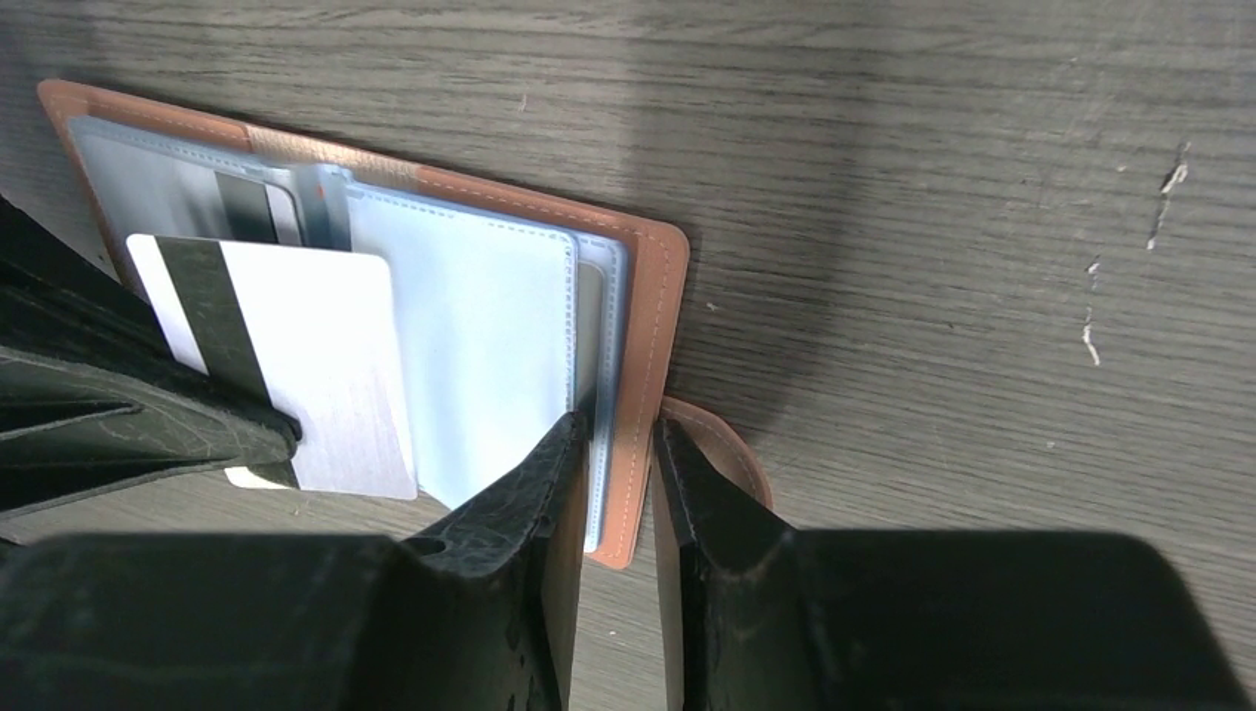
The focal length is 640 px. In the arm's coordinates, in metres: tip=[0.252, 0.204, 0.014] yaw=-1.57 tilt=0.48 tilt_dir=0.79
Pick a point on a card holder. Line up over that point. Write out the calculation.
Card holder: at (656, 245)
Spot straight below the gripper: (619, 428)
Error right in the picture ≈ 0.008 m
Error up in the picture ≈ 0.046 m
Picture right, in the arm's axes = (cos(yaw), sin(yaw)) = (cos(-1.57), sin(-1.57)) = (0.001, -1.000)
Picture up, in the arm's axes = (-sin(yaw), cos(yaw)) = (1.000, 0.001)
Move = error right × picture right + error up × picture up = 0.008 × (0.001, -1.000) + 0.046 × (1.000, 0.001) = (0.046, -0.008) m
New position = tip + move = (0.252, 0.204) + (0.046, -0.008) = (0.298, 0.196) m
Distance to move = √(0.046² + (-0.008)²) = 0.047 m
Lined up to begin with (within 0.02 m)? 0.047 ≥ 0.02, so no
